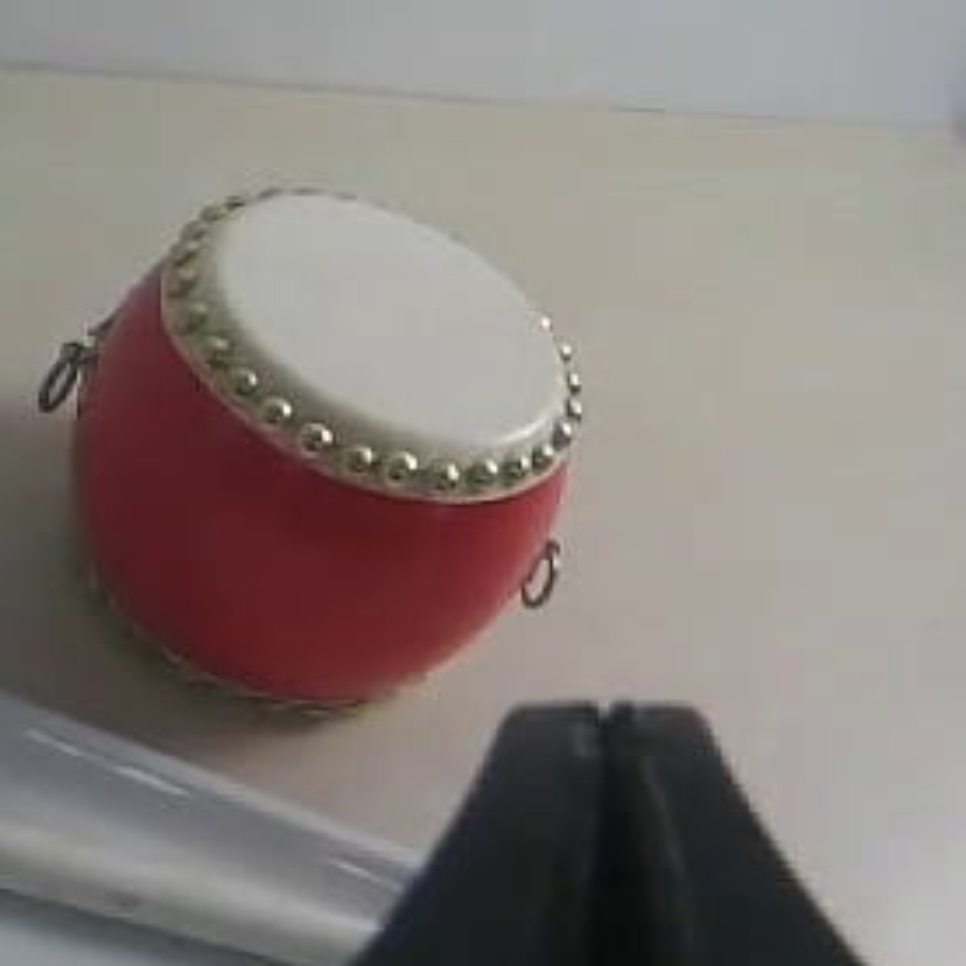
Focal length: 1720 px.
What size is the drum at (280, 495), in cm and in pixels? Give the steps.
Physical span ≈ 14.5 cm
Edges: (144, 632), (503, 273)
Span in the image = √((503 − 144)² + (632 − 273)²) = 508 px
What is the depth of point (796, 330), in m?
0.807
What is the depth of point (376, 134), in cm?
77.1
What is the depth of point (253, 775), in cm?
46.6
